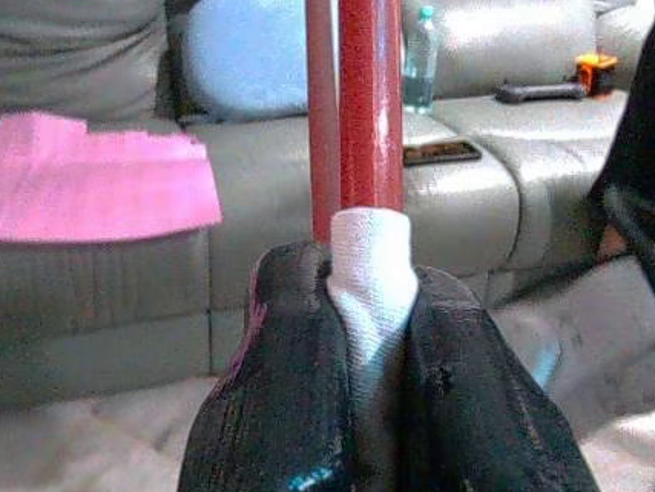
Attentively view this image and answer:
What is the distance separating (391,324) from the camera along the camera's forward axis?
7.7 centimetres

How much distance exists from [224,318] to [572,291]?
0.870 metres

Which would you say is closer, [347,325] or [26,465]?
[347,325]

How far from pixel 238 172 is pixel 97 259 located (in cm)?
26.6

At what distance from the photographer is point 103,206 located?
91.2 cm

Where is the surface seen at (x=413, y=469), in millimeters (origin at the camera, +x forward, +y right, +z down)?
(68, 9, 25)

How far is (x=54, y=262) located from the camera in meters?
0.870

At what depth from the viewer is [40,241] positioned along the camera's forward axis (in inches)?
33.01

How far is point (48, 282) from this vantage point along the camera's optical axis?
0.893m

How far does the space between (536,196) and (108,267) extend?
701 mm

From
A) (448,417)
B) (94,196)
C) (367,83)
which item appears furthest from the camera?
(94,196)

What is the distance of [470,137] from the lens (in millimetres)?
1181

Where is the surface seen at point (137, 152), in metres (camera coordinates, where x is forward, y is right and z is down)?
(1.103, -0.343, -0.169)

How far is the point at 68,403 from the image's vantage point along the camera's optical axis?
3.702 ft

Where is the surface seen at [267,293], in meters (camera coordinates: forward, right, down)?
(0.082, -0.008, 0.006)

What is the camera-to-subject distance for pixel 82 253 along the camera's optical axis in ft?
2.859

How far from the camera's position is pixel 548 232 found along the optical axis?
1.078 metres

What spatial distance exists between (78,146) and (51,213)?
26.6cm

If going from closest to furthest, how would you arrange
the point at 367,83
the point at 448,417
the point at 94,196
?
the point at 448,417 < the point at 367,83 < the point at 94,196

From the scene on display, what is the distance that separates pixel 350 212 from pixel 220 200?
0.898 metres

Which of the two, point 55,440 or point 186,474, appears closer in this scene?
point 186,474

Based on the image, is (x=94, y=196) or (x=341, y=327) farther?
(x=94, y=196)
